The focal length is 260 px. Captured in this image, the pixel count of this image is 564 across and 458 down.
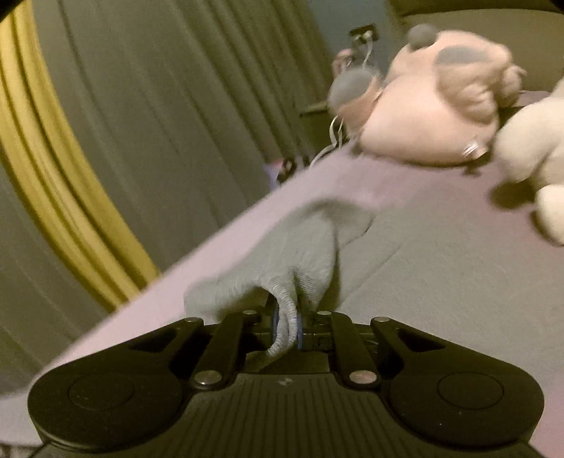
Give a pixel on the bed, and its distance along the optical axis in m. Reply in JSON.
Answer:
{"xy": [219, 243], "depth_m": 0.379}

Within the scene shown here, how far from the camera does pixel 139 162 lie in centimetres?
88.9

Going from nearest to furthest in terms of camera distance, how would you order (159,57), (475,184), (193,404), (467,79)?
(193,404) → (467,79) → (475,184) → (159,57)

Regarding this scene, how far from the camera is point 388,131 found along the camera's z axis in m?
0.35

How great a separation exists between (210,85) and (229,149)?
31.6 cm

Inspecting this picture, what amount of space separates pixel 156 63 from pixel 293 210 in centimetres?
100.5

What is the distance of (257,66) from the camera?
1.06 meters

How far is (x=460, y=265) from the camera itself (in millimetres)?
193

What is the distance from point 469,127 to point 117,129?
43.43 inches

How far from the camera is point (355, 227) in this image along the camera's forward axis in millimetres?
286

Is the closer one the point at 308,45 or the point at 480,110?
the point at 480,110

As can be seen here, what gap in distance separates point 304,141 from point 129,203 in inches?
34.04

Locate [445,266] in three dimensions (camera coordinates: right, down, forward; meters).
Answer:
(0.135, 0.020, 0.199)

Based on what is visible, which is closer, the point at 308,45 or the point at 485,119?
the point at 485,119

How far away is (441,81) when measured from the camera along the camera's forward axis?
9.77 inches

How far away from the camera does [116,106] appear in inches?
30.56

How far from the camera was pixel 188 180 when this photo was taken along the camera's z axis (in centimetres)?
102.2

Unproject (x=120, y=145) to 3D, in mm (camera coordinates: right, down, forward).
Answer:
(-664, -385, 829)

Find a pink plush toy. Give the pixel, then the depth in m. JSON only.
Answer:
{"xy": [434, 106], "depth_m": 0.285}
